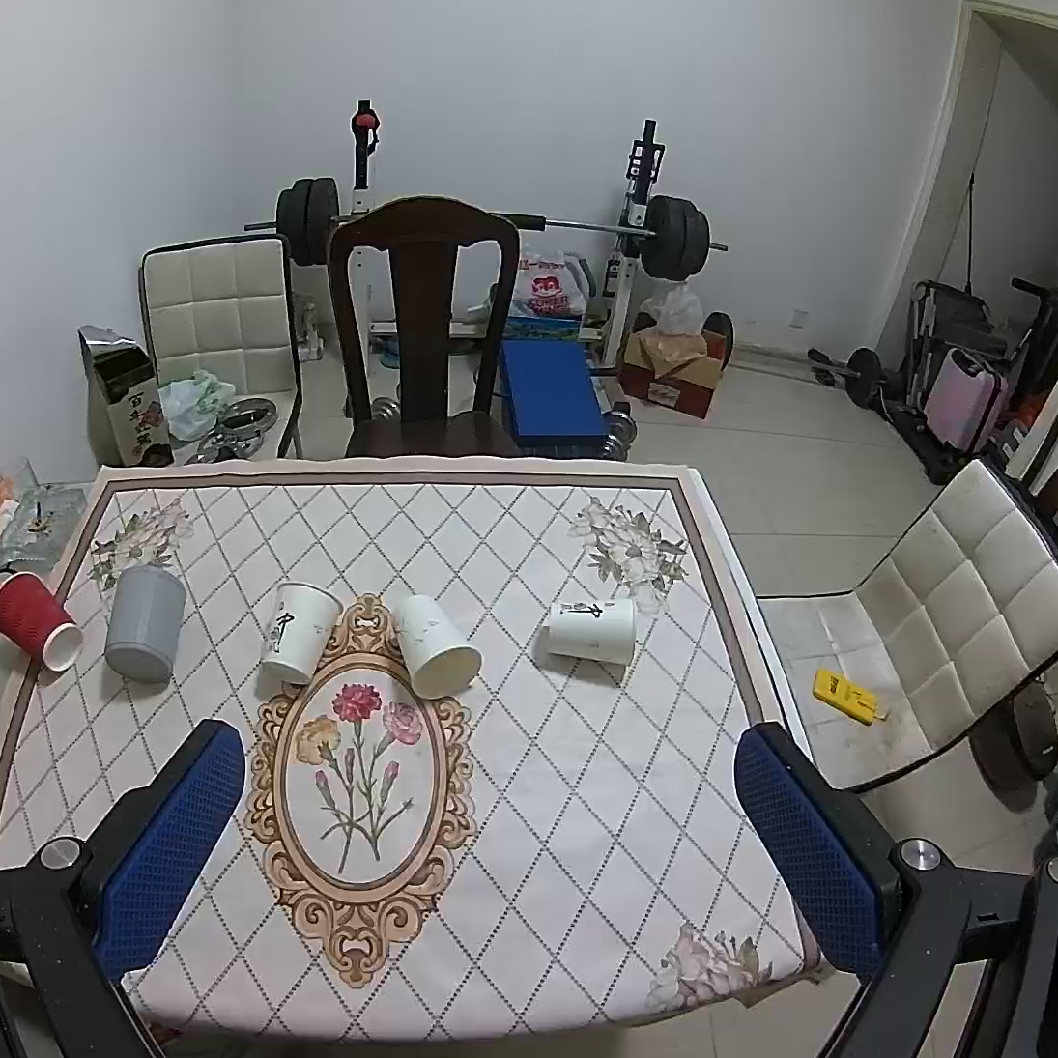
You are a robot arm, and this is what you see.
Measuring sideways from the red ribbed paper cup seen at (x=28, y=613), which edge of the frame, right or left, could a ruler reach in the shortest distance?
a) right
b) left
b
Which side of the grey cup seen at (x=152, y=599) needs a block so the white cup seen at (x=442, y=660) can't slide sideways into it, right or left, from the camera's view?
a) left
b) right
b
Is there more horizontal room between the grey cup seen at (x=152, y=599) and the right edge of the photo than between it and the left edge?
a) no
b) yes
b
